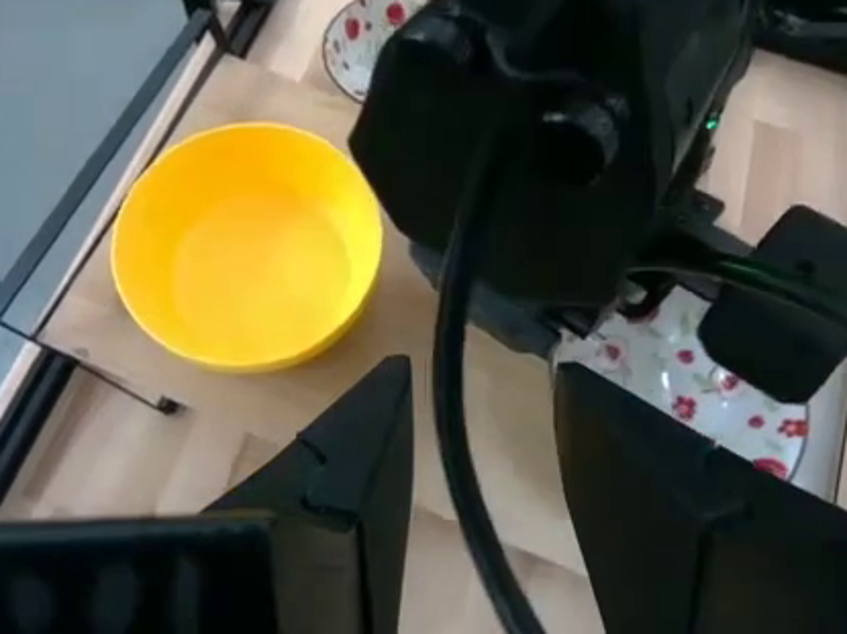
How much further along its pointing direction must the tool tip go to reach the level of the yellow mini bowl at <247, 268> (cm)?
about 24.0 cm
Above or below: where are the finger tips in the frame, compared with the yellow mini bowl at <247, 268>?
below
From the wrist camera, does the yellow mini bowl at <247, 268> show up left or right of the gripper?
left
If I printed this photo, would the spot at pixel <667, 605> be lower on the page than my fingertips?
yes
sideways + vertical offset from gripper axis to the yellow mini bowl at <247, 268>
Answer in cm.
left by 11.1 cm, down by 6.3 cm
